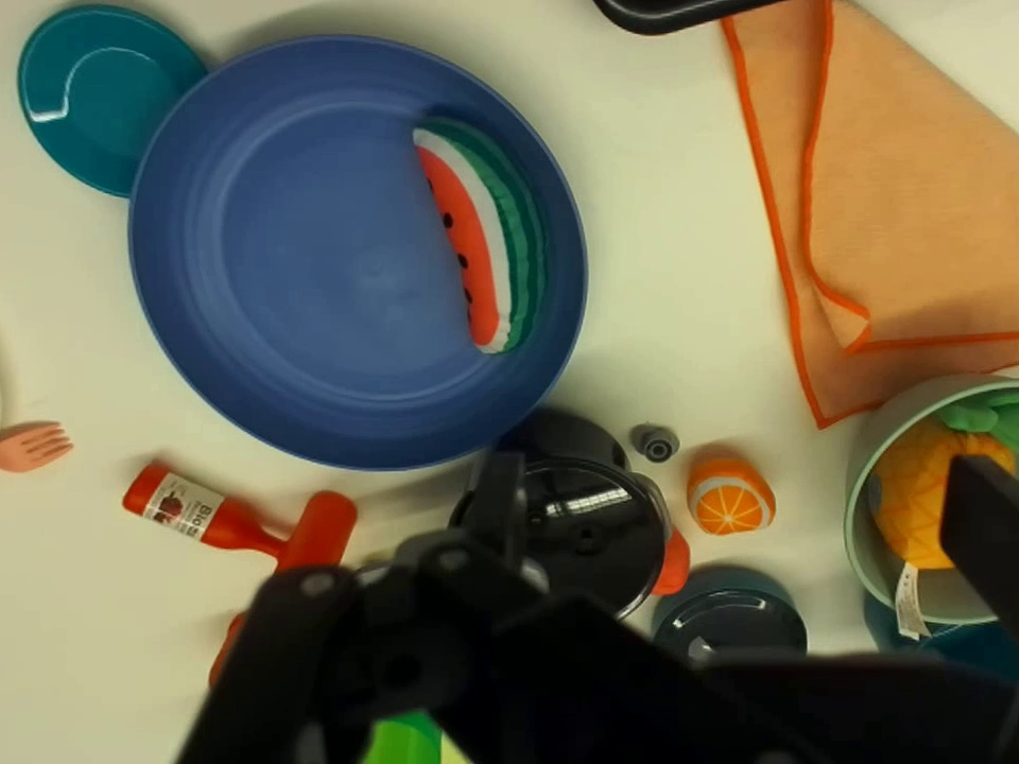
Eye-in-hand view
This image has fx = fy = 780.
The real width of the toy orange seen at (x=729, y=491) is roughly 5.7 centimeters.
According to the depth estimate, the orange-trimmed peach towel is 48.3 centimeters from the camera.
